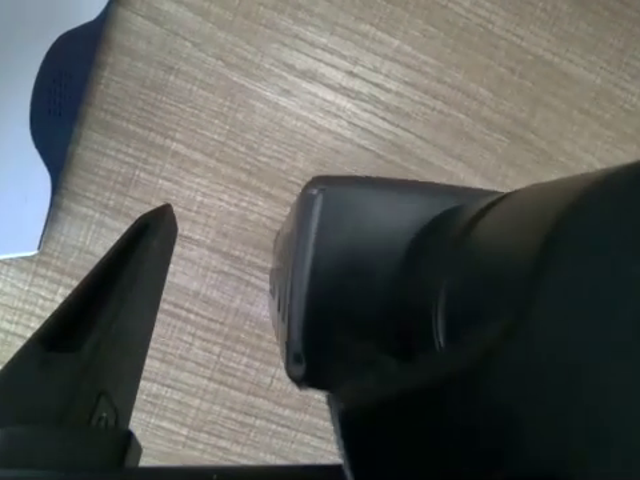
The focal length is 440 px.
**Question:** Where along the depth axis is pixel (x=458, y=167), counting from the camera?
**Answer:** 17.6 cm.

**Question:** Is pixel (x=220, y=132) more than 6.7 cm from where the picture was taken? Return a boolean.
**Answer:** true

**Question:** Kindly provide the distance between pixel (x=458, y=167) and pixel (x=106, y=163).
**Answer:** 13.5 cm

**Question:** So how far away from us is pixel (x=195, y=235) in this picture?
**Answer:** The camera is 16.5 cm from pixel (x=195, y=235).

